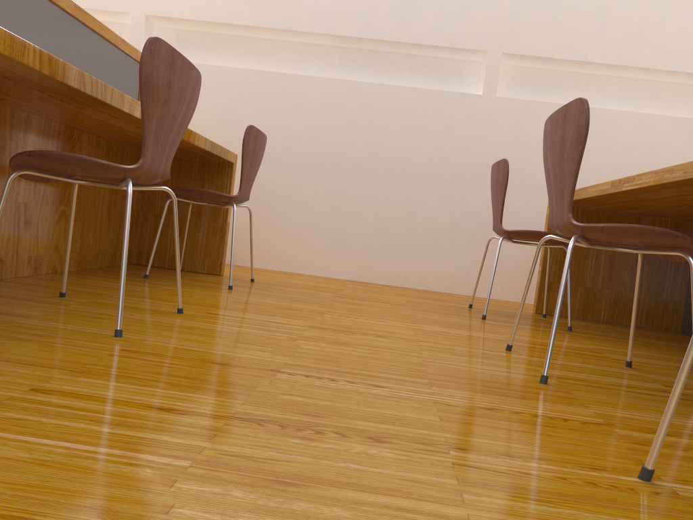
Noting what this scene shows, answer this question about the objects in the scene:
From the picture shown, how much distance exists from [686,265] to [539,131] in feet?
3.71

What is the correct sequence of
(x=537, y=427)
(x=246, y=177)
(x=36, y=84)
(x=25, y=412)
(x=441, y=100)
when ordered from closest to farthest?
(x=25, y=412), (x=537, y=427), (x=36, y=84), (x=246, y=177), (x=441, y=100)

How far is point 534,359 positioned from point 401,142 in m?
2.17

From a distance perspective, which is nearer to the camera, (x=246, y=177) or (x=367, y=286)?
(x=246, y=177)

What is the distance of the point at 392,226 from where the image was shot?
3665mm

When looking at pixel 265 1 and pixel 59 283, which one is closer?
pixel 59 283

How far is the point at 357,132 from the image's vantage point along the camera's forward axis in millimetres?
3656

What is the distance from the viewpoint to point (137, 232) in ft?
9.81

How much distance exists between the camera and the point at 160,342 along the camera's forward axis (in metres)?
1.34

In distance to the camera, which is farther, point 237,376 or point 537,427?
point 237,376

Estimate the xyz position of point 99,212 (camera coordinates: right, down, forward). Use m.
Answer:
(-1.06, -0.20, 2.58)

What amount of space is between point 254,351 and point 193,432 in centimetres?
56

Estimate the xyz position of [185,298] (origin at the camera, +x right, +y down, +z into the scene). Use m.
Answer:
(-0.55, 0.13, 2.05)

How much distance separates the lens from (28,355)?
1105 mm

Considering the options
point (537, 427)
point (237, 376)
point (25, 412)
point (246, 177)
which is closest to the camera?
point (25, 412)

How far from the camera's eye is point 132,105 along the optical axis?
1.75 metres

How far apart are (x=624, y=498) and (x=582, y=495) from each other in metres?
0.06

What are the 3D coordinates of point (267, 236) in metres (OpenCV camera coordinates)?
(-0.49, -0.14, 3.72)

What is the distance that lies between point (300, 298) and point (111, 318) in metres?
1.01

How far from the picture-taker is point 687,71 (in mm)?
3513

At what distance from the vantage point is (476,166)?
3.62 meters

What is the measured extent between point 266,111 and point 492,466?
10.4 ft

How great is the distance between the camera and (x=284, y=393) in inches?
42.2
